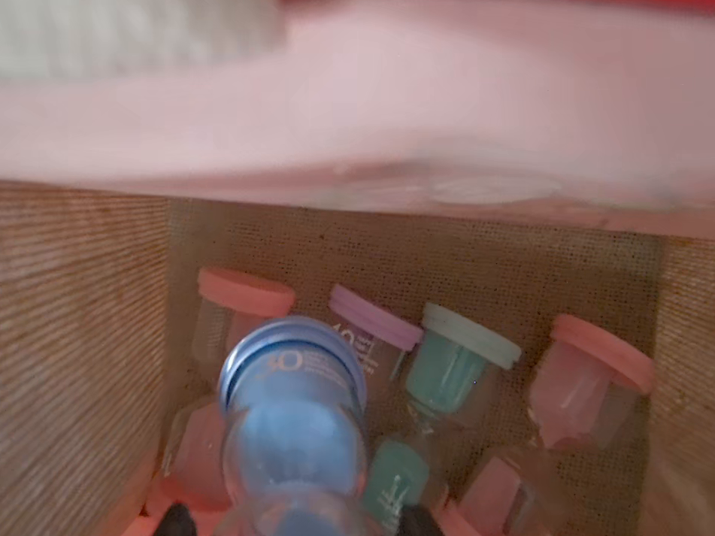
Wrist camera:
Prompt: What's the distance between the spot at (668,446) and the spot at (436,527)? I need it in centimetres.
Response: approx. 18.2 centimetres

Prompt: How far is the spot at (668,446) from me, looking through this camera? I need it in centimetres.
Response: approx. 21.9 centimetres

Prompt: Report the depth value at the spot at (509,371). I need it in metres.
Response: approx. 0.235 metres

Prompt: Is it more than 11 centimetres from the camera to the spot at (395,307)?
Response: yes

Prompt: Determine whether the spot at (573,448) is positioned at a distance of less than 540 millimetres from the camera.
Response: yes

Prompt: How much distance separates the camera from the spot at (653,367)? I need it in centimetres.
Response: approx. 22.6 centimetres

